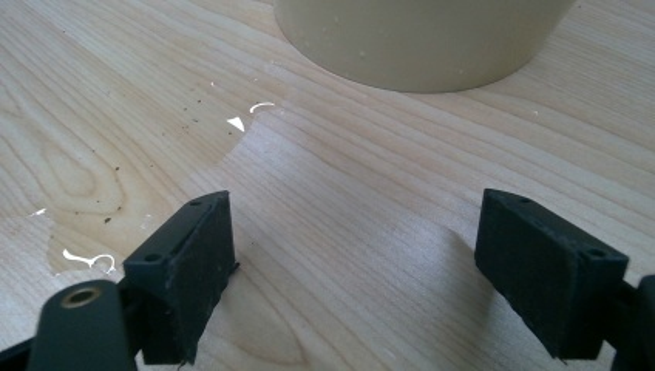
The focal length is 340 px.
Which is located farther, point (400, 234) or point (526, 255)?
point (400, 234)

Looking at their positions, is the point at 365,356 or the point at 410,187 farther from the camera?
the point at 410,187

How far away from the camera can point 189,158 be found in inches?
4.77

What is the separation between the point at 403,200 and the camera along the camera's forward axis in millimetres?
114

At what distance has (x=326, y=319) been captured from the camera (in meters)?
0.10

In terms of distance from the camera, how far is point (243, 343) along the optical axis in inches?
3.62

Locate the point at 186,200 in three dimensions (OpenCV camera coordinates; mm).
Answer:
(-47, 5, 113)

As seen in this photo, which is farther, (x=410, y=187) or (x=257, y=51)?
(x=257, y=51)

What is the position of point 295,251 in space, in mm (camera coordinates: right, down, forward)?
(-10, 21, 105)

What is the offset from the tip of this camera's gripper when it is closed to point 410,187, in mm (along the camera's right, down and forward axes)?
(20, -6, 4)

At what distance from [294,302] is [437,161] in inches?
2.74

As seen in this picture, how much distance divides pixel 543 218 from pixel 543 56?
113mm

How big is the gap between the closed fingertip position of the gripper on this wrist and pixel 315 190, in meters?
0.01

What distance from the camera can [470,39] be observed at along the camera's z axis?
0.12 metres

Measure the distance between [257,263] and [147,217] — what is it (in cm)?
4.0

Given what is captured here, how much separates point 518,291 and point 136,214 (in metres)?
0.11

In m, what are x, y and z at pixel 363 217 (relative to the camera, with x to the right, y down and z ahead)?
(0.012, 0.011, 0.111)

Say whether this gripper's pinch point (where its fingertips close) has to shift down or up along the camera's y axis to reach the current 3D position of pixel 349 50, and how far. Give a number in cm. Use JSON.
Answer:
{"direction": "up", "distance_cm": 5.8}

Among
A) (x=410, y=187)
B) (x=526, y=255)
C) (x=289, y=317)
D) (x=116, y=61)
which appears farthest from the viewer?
(x=116, y=61)

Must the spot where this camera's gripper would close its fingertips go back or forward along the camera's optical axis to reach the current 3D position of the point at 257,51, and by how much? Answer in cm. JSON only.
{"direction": "forward", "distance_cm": 3.7}

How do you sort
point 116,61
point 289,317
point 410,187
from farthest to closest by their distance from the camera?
point 116,61, point 410,187, point 289,317

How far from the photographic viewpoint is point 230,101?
13.5cm

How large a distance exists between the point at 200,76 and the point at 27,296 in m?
0.10

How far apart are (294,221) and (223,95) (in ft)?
0.21

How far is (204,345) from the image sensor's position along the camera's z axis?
9.2 centimetres

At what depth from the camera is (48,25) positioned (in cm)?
15.8

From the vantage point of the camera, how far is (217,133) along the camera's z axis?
4.99 inches
